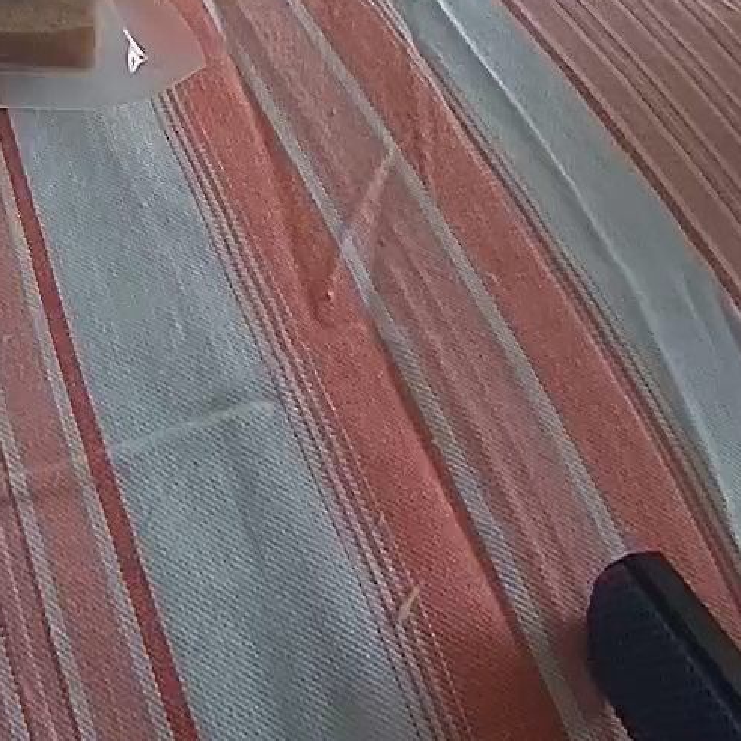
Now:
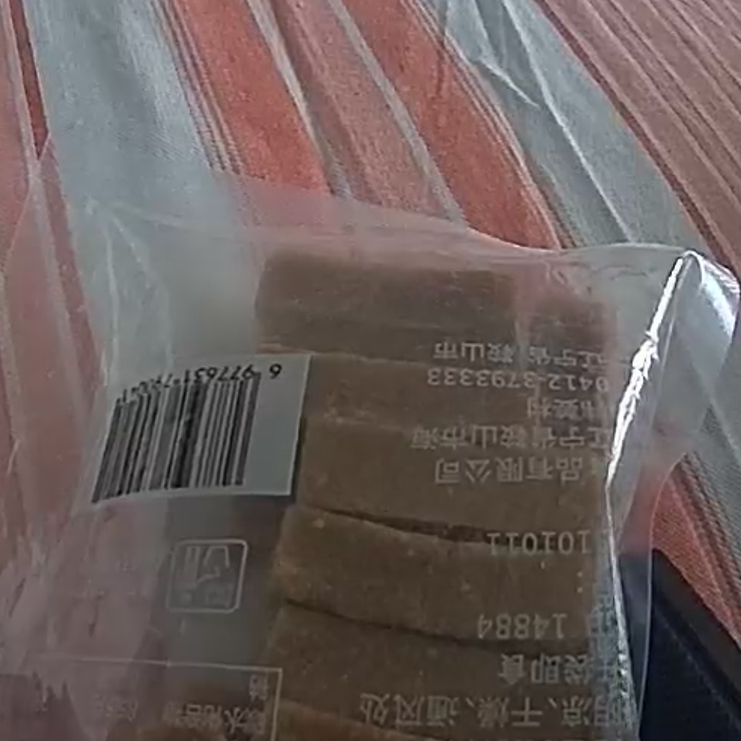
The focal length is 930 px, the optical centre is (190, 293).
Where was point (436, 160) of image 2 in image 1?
[331, 43]
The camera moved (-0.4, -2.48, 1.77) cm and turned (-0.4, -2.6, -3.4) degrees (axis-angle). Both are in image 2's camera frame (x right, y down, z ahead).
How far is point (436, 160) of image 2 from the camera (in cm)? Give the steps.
Same point in image 1: (331, 43)
Lens distortion: too large to triangulate
Estimated depth: about 15.4 cm
